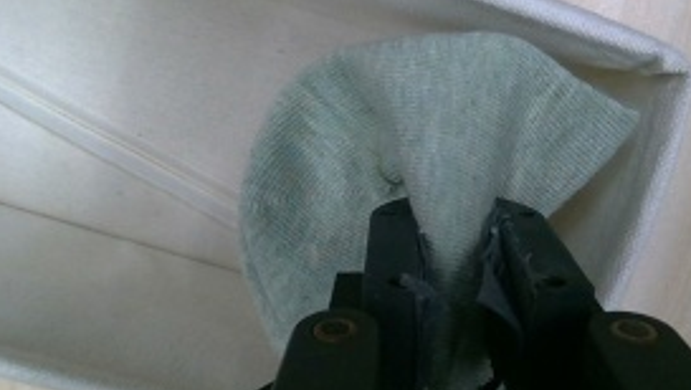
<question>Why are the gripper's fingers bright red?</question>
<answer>They're black, not red.</answer>
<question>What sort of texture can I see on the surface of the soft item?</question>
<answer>Fine ribbed lines</answer>
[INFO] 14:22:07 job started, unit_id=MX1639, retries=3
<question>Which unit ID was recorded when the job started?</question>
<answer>The recorded unit ID was MX1639.</answer>
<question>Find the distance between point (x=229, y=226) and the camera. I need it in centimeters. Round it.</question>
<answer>21 cm</answer>
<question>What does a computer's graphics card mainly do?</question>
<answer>It processes and renders the images shown on a screen.</answer>
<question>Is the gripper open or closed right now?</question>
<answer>It is closed around a pinched fold of fabric.</answer>
